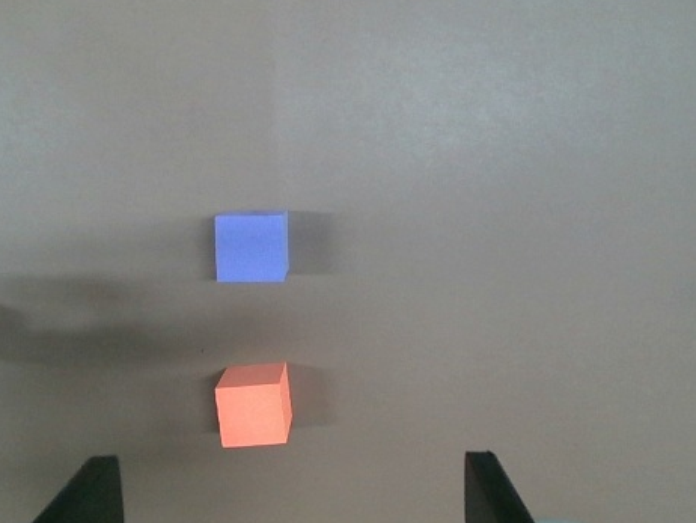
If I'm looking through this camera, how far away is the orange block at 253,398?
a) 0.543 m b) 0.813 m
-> a
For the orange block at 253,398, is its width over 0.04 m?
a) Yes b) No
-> a
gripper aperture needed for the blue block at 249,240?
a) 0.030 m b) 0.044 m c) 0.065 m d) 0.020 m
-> c
